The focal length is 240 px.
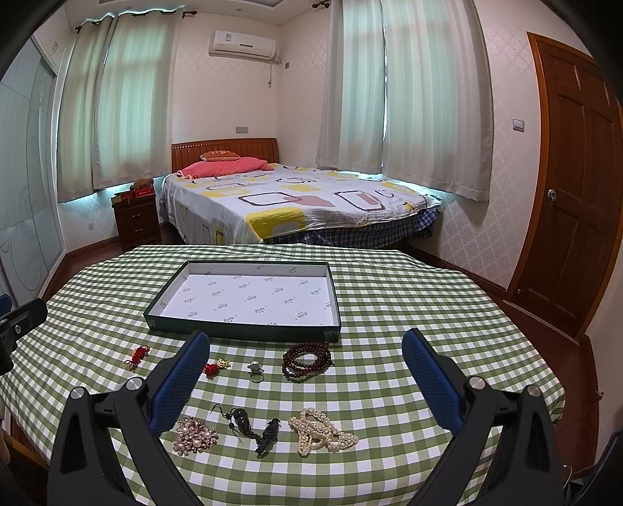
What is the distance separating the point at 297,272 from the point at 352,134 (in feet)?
5.889

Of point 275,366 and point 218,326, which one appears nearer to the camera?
point 275,366

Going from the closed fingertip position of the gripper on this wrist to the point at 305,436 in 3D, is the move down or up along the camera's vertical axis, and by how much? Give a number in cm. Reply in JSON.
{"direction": "down", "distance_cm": 14.6}

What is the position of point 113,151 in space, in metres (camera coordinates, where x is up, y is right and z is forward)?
(1.144, -1.879, 1.577)

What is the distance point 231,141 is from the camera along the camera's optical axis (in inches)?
96.14

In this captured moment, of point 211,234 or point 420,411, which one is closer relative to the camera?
point 420,411

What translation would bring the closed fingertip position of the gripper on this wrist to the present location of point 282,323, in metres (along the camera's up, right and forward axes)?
(-0.056, -0.035, 0.257)

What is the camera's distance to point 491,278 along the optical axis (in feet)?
4.269

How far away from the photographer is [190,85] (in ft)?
6.067

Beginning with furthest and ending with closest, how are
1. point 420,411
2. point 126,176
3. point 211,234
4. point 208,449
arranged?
point 126,176
point 211,234
point 420,411
point 208,449

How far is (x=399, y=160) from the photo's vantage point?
157.8cm

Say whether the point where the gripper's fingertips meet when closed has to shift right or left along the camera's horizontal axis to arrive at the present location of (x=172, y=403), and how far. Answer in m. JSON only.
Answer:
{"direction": "left", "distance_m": 0.050}

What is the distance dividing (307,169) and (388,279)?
2.014 m

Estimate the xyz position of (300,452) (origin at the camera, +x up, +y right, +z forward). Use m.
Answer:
(-0.190, -0.003, 0.190)

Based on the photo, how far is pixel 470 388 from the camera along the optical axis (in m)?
0.060

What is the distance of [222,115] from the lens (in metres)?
2.279

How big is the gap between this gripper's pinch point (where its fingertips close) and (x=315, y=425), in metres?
0.170

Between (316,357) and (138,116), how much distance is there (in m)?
2.701

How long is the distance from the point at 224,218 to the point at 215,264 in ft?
1.224

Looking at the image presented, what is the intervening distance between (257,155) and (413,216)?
2.160 metres

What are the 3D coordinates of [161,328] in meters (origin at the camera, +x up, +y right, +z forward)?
(-0.104, -0.241, 0.344)

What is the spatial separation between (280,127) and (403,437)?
3.209 m

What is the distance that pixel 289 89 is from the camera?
7.694 ft

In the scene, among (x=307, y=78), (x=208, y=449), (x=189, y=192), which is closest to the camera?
(x=208, y=449)

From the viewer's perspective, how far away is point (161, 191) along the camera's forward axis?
2.106m

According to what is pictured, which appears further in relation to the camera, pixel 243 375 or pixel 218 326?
pixel 218 326

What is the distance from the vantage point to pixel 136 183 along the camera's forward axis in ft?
5.745
